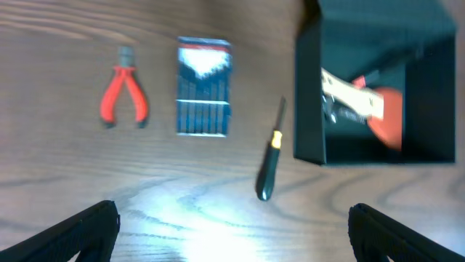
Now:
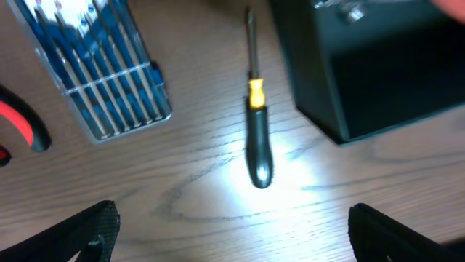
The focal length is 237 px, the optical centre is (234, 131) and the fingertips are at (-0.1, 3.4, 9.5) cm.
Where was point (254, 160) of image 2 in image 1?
[263, 180]
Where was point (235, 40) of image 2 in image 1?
[272, 110]
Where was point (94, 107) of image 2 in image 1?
[186, 114]
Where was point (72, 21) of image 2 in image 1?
[200, 71]
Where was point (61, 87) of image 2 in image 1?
[176, 96]
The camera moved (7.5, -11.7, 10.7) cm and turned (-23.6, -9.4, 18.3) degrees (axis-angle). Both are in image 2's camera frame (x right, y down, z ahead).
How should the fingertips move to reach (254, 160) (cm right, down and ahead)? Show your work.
Same point in image 1: (263, 180)
Lens distortion: small
Corrected for the turn = (263, 180) rotated by (23.6, 9.4, -18.3) degrees = (303, 64)
Parallax in y = 64 - 160 = -96 px
Pixels from centre = 64 - 131 = -67 px
Depth = (focal length × move down - pixels from centre × move ahead) / parallax = (237 × (-11.7) - (-67) × 10.7) / (-96) = (-2772.9 - (-716.9)) / (-96) = -2056 / (-96) = 21.4 cm
Right of the camera = (x - centre x) × depth / focal length = (254 - 234) × 21.4 / 237 = 1.8 cm
Down from the camera = (y - centre y) × depth / focal length = (160 - 131) × 21.4 / 237 = 2.6 cm
From the fingertips = (right, down, depth) - fingertips = (1.8, 2.6, 21.4) - (-0.1, 3.4, 9.5) = (1.9, -0.8, 11.9) cm
Between the fingers? no
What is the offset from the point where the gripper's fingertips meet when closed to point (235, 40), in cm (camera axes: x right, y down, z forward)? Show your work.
Same point in image 1: (272, 110)
Lens distortion: small
Corrected for the turn = (272, 110) rotated by (23.6, 9.4, -18.3) degrees = (294, -21)
Parallax in y = -21 - 40 = -61 px
Pixels from centre = -21 - 131 = -152 px
Depth = (focal length × move down - pixels from centre × move ahead) / parallax = (237 × (-11.7) - (-152) × 10.7) / (-61) = (-2772.9 - (-1626.4)) / (-61) = -1146.5 / (-61) = 18.8 cm
Right of the camera = (x - centre x) × depth / focal length = (235 - 234) × 18.8 / 237 = 0.1 cm
Down from the camera = (y - centre y) × depth / focal length = (40 - 131) × 18.8 / 237 = -7.2 cm
From the fingertips = (right, down, depth) - fingertips = (0.1, -7.2, 18.8) - (-0.1, 3.4, 9.5) = (0.2, -10.6, 9.3) cm
Between the fingers? no
